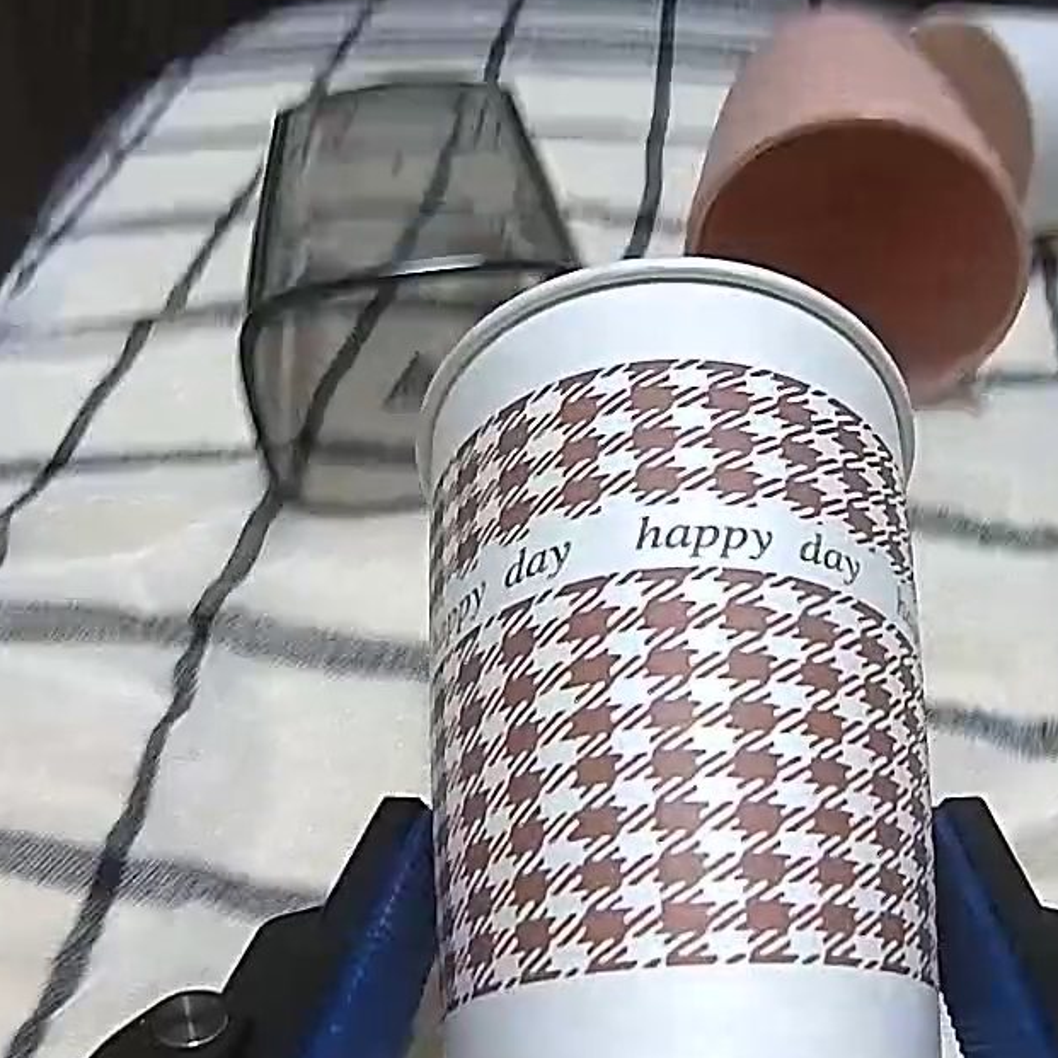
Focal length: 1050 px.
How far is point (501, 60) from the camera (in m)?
0.355
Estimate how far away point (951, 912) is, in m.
0.103
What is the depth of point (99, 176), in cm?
29.6
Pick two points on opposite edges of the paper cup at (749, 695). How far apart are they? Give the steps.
Physical span ~ 5.4 cm
Endpoints: (434, 710), (921, 688)
Apparent span = sqrt((921 - 434)**2 + (710 - 688)**2) = 487 px
